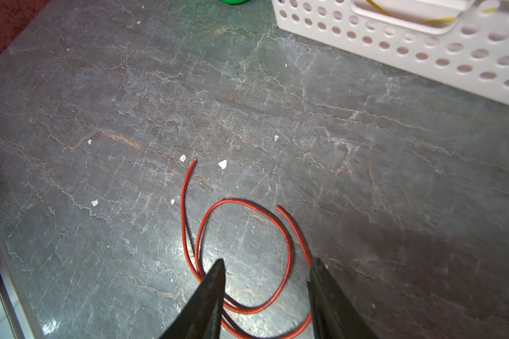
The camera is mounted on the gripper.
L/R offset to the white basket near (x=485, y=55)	Right by 0.15 meters.
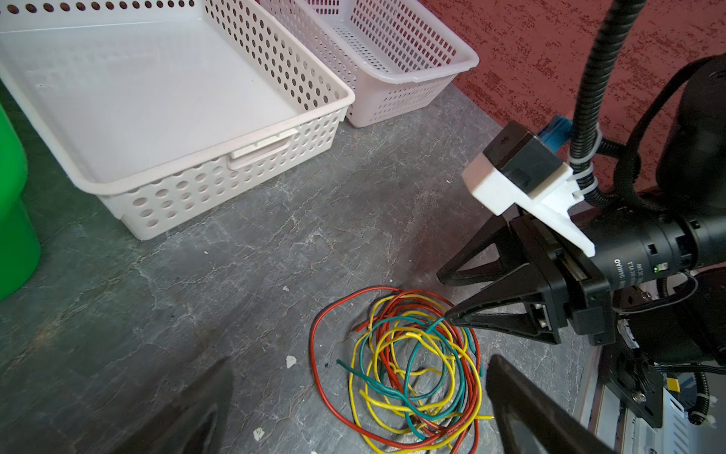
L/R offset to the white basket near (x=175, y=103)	Left by 0.23 meters.
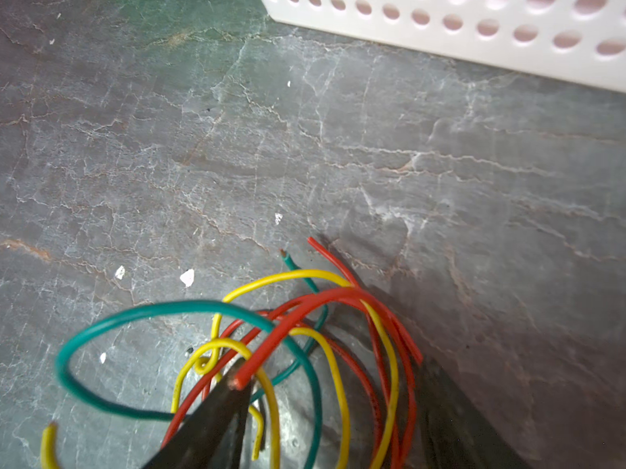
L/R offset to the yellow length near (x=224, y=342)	Left by 0.04 meters.
